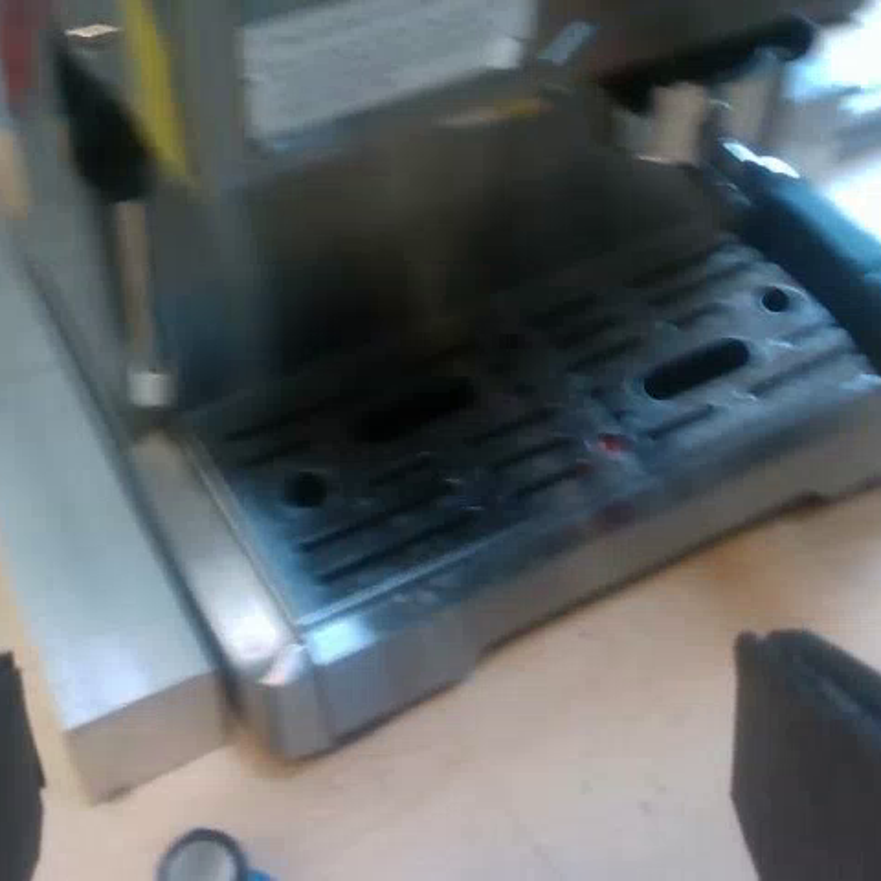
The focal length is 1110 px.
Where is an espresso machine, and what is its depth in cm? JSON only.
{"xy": [435, 362], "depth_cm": 45.8}
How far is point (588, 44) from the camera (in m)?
0.271
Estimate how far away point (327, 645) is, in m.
0.368
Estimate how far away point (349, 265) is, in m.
0.430
